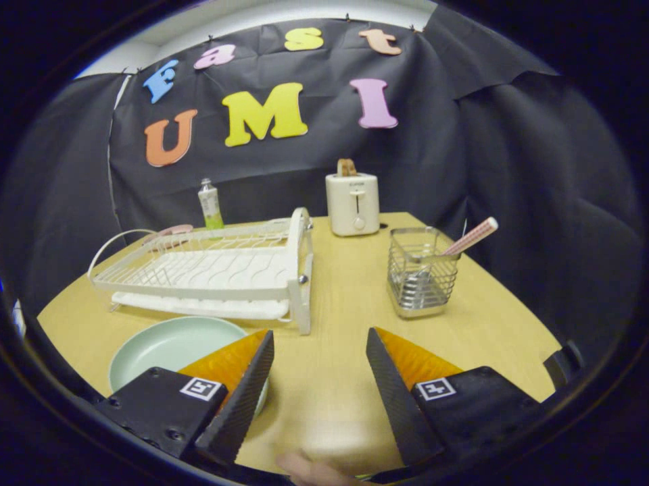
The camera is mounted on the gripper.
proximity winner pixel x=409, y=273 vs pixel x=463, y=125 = pixel x=409, y=273
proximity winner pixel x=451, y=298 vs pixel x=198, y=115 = pixel x=451, y=298
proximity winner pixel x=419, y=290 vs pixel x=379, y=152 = pixel x=419, y=290
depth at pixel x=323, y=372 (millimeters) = 180
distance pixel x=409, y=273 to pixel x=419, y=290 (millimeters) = 27
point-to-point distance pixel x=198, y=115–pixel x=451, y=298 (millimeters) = 1117
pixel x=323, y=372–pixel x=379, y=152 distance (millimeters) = 865
